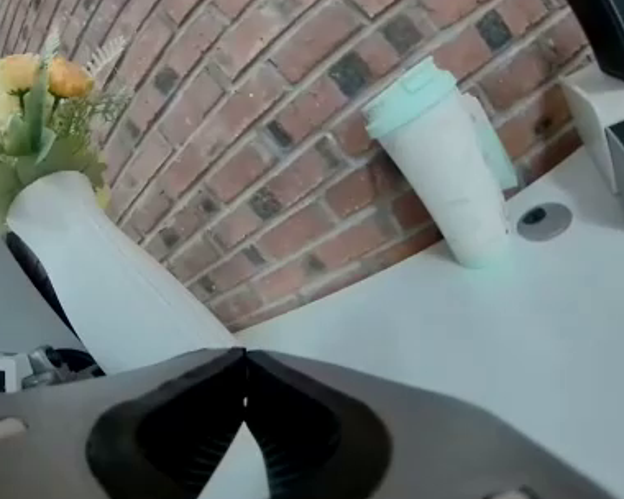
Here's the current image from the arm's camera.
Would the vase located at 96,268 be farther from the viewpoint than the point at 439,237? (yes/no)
No
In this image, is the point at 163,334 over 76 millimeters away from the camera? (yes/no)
Yes
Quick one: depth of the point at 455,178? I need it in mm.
That's 207 millimeters.
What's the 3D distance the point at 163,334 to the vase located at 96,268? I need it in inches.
Best guess: 2.6 inches.
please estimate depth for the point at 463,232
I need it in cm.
Close to 24.0 centimeters.
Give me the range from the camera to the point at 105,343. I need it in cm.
I'd say 12.0 centimeters.
